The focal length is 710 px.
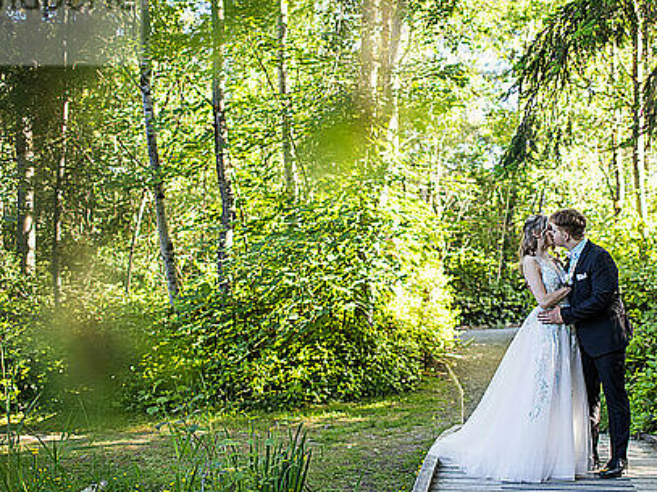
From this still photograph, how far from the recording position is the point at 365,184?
1085cm

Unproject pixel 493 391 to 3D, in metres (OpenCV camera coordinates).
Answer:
(1.33, 1.18, 5.67)

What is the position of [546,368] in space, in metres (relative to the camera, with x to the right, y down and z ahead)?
(1.66, 0.93, 5.30)

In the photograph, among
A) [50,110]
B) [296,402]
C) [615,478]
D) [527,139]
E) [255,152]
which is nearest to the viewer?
[615,478]

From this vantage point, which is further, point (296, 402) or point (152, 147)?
point (152, 147)

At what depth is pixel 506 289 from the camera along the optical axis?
20.7m

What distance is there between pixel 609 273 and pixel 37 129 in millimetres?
17597

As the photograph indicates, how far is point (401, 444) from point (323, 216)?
4.13 metres

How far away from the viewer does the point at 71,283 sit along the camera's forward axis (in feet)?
68.8

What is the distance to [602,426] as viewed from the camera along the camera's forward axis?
738 centimetres

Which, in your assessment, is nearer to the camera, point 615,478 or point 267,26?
point 615,478

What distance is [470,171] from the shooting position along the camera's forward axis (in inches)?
947

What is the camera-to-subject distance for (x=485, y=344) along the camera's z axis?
50.9ft

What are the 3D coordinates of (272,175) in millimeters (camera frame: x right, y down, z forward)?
(-1015, -1291, 13209)

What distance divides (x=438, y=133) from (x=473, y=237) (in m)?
7.35

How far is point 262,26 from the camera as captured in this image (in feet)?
44.0

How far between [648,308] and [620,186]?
8050mm

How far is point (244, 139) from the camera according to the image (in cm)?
1352

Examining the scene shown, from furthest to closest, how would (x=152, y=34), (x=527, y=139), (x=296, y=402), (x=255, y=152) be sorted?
(x=255, y=152)
(x=152, y=34)
(x=296, y=402)
(x=527, y=139)

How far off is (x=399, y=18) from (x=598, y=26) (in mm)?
7157

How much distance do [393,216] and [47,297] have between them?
9.34 m

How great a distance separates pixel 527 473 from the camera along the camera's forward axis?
4963 millimetres

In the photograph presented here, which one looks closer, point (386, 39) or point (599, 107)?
point (386, 39)
